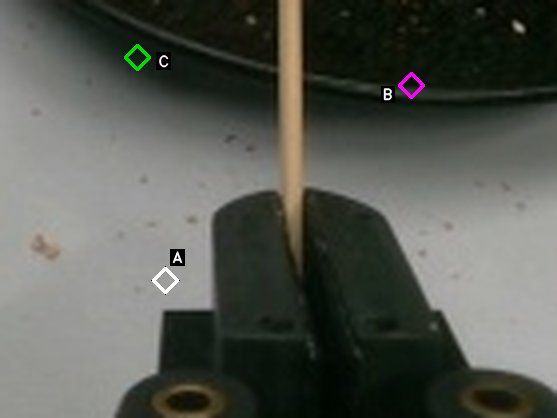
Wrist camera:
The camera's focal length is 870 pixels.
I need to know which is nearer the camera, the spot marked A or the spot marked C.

Of the spot marked A and the spot marked C, nearest the camera position is the spot marked A.

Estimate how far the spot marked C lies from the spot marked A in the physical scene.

As the crow flies, the spot marked A to the spot marked C is 57mm.

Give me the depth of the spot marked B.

The z-distance from the camera to the spot marked B is 162mm.

